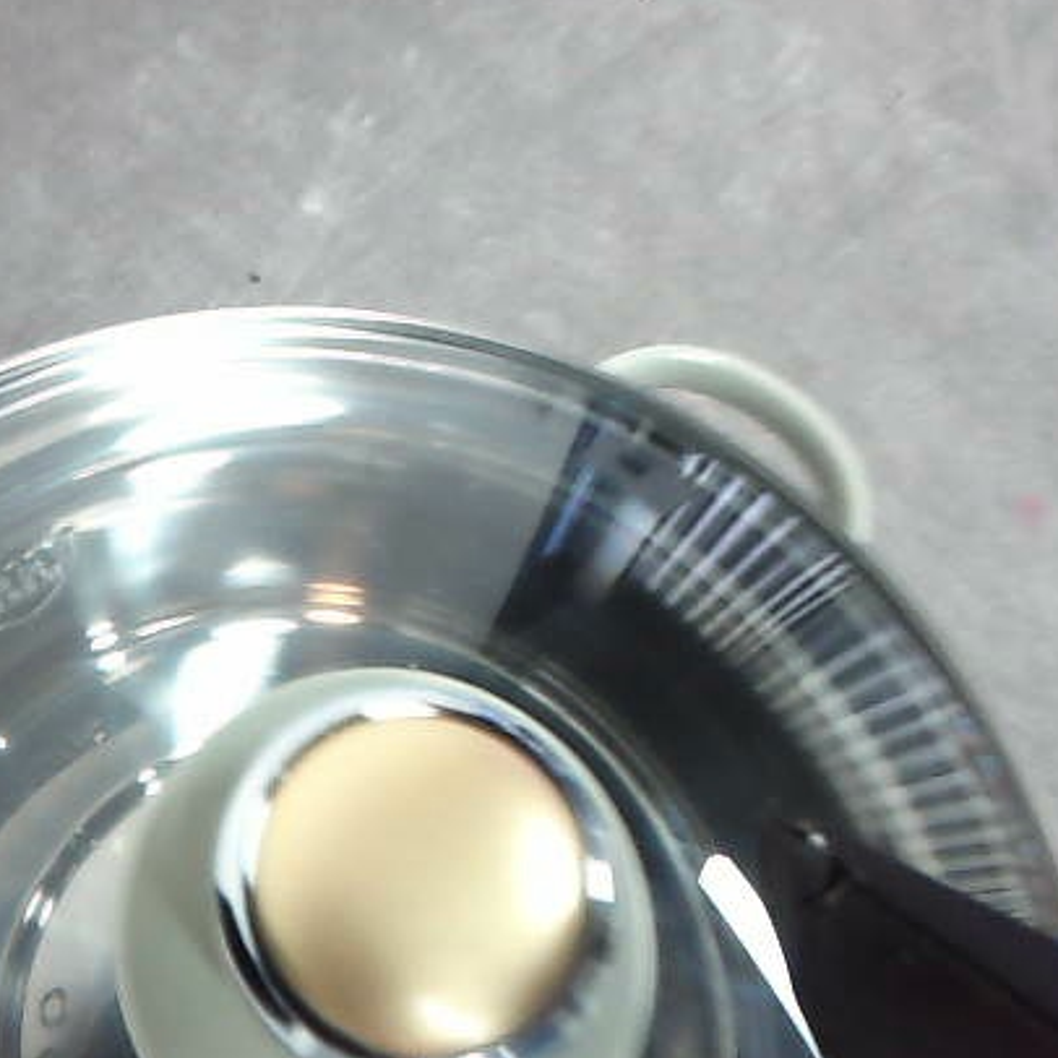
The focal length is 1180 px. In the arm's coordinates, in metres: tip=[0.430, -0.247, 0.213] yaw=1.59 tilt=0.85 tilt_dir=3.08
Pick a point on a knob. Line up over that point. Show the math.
Knob: at (400, 952)
Going straight down, the gripper lands at: (360, 858)
Offset right in the image ≈ 0.005 m
Offset up in the image ≈ -0.010 m
Image right, in the arm's axes = (cos(yaw), sin(yaw)) = (cos(1.59), sin(1.59)) = (-0.019, 1.000)
Image up, in the arm's axes = (-sin(yaw), cos(yaw)) = (-1.000, -0.019)
Move = offset right * image right + offset up * image up = 0.005 * (-0.019, 1.000) + (-0.010) * (-1.000, -0.019) = (0.010, 0.005) m
Target = tip + move = (0.430, -0.247) + (0.010, 0.005) = (0.440, -0.242) m
Length of the move = sqrt(0.010^2 + 0.005^2) = 0.011 m
Already lined up (within 0.02 m)? 0.011 < 0.02, so yes
